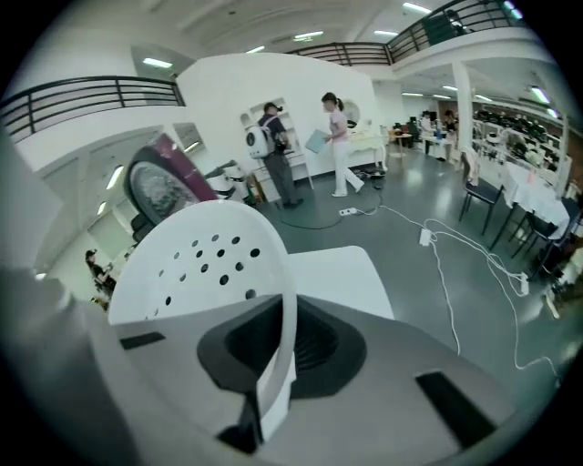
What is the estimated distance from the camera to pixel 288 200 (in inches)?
94.00

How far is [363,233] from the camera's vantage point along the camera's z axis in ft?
4.715

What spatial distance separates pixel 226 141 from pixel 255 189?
133.9 centimetres

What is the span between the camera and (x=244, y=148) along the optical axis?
8.845 feet

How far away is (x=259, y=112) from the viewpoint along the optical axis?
218.0cm

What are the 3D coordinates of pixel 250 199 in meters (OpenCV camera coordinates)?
(-0.879, -0.669, 3.007)

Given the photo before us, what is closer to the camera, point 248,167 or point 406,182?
point 406,182

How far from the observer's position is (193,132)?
3423mm

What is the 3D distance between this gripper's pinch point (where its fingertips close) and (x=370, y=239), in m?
1.500

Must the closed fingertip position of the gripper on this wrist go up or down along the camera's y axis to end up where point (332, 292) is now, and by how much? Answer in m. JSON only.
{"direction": "down", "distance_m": 0.126}

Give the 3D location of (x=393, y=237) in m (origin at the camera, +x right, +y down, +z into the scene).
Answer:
(1.096, 0.083, 1.244)

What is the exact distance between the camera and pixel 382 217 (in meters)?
1.509

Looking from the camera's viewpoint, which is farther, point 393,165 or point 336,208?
point 393,165

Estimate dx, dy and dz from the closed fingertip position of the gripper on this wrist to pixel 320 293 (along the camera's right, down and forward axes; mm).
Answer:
(94, 132, 262)

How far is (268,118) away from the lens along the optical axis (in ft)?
5.342

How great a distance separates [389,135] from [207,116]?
3.999m

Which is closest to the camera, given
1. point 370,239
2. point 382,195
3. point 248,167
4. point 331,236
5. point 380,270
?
point 380,270

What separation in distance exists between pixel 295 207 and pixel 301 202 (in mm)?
140

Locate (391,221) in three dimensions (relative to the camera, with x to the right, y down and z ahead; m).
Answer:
(1.205, -0.091, 1.418)

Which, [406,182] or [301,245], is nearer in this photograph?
[301,245]

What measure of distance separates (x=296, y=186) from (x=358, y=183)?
1.443m

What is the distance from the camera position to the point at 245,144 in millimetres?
2629

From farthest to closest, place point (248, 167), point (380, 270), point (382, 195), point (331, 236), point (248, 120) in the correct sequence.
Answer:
point (248, 167) > point (248, 120) > point (382, 195) > point (331, 236) > point (380, 270)

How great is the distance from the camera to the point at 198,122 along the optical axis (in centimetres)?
236.1

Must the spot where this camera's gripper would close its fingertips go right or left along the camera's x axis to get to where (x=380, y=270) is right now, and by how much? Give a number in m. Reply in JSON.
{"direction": "right", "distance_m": 0.790}

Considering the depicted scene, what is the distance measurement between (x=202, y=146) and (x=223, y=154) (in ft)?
10.187

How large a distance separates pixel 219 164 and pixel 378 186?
347.5cm
